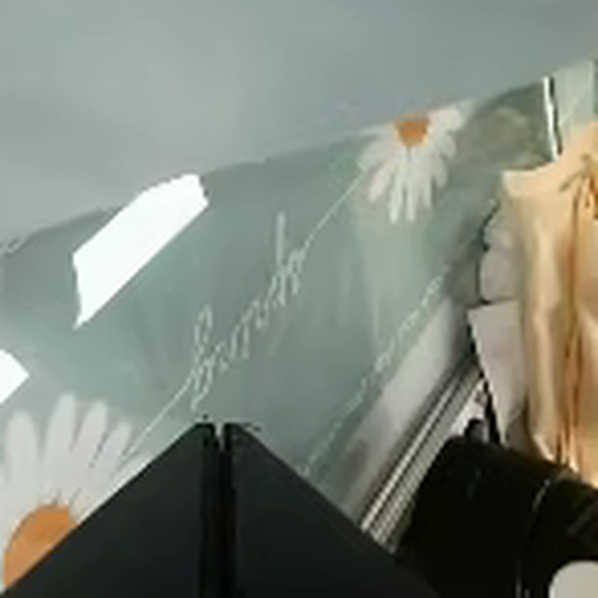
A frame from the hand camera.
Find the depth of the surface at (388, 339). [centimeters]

about 57.9cm

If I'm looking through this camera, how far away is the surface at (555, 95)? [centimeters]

about 71.9cm

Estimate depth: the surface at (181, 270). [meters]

about 0.413m

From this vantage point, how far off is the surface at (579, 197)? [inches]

about 23.1in

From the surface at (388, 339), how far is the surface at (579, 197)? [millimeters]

about 140mm

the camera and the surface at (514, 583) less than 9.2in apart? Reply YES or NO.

NO

